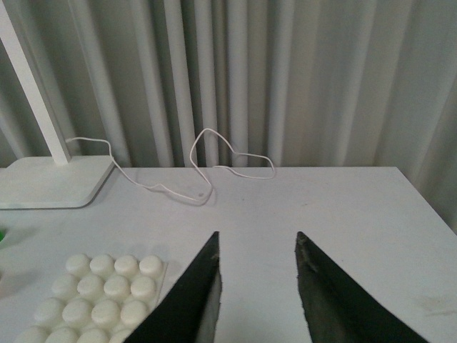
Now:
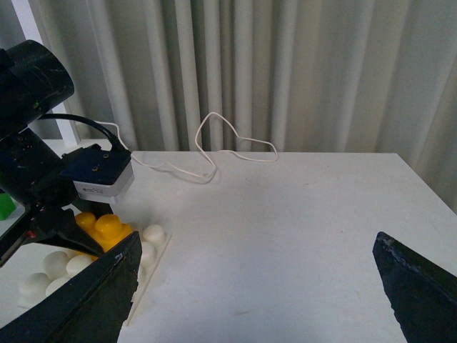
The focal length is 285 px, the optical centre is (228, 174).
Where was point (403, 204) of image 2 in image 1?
[405, 226]
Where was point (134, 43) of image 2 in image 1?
[124, 58]
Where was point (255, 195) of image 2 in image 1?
[252, 218]
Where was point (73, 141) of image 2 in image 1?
[64, 159]
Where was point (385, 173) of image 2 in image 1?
[385, 189]
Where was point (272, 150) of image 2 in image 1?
[269, 165]
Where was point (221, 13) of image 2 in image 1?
[214, 27]
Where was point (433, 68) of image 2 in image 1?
[434, 81]
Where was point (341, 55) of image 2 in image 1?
[339, 67]
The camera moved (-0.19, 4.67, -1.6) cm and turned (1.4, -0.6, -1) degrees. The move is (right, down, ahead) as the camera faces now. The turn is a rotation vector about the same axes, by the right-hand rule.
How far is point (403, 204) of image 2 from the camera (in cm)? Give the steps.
Match in image 1: (405, 226)
Lens distortion: small
With the camera's turn undone = (405, 226) rotated by (-1.4, 0.6, 1) degrees = (409, 237)
Disparity in y = 237 - 204 = 33 px
Pixels from centre = 237 - 174 = 63 px
Depth = (focal length * move down - pixels from centre * move ahead) / disparity = (285 * 4.67 - 63 * (-1.6)) / 33 = (1330.95 - (-100.8)) / 33 = 1431.75 / 33 = 43.4 cm
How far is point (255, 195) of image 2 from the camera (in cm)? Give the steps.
Match in image 1: (252, 218)
Lens distortion: small
With the camera's turn undone = (252, 218) rotated by (-1.4, 0.6, 1) degrees = (254, 226)
Disparity in y = 226 - 195 = 31 px
Pixels from centre = 226 - 174 = 52 px
Depth = (focal length * move down - pixels from centre * move ahead) / disparity = (285 * 4.67 - 52 * (-1.6)) / 31 = (1330.95 - (-83.2)) / 31 = 1414.15 / 31 = 45.6 cm
